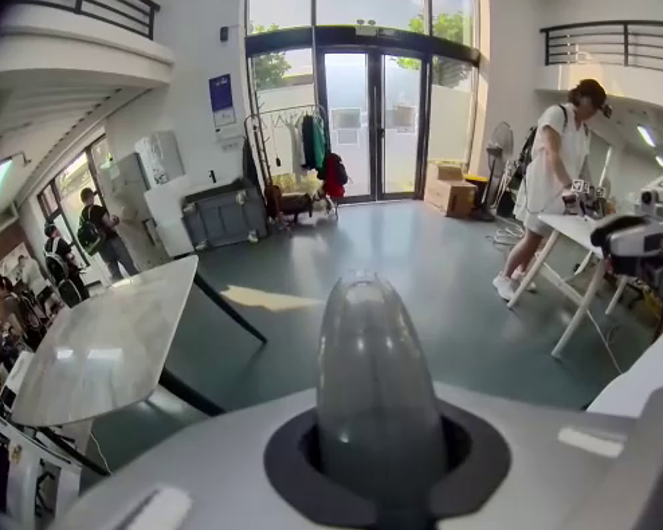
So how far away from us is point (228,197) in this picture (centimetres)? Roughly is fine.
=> It's roughly 248 cm from the lens.
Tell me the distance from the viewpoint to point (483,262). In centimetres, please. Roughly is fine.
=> The depth is 164 cm.
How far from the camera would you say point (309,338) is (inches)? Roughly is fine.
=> That's 50 in.
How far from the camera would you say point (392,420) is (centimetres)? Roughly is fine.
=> I'd estimate 6 cm.
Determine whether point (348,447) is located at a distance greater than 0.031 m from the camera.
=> Yes
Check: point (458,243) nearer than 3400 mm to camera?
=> Yes
